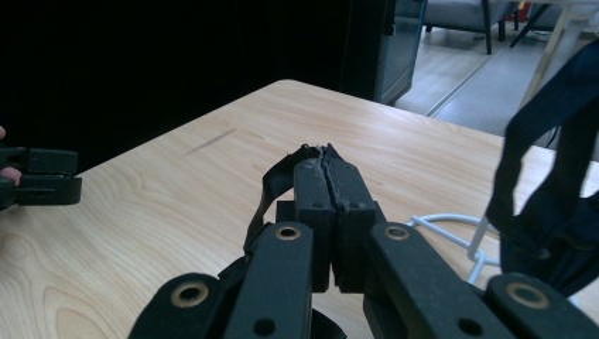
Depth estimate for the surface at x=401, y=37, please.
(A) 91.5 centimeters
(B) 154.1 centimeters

B

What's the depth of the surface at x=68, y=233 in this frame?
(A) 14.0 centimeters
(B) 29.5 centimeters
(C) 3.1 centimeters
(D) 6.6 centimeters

B

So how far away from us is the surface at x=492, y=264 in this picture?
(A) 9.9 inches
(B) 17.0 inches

A

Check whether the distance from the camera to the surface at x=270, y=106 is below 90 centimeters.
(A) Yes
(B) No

A

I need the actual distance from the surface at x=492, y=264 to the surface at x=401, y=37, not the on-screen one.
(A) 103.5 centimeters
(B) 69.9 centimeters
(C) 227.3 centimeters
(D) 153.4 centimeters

D

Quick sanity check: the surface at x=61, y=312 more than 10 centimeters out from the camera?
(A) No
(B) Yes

B

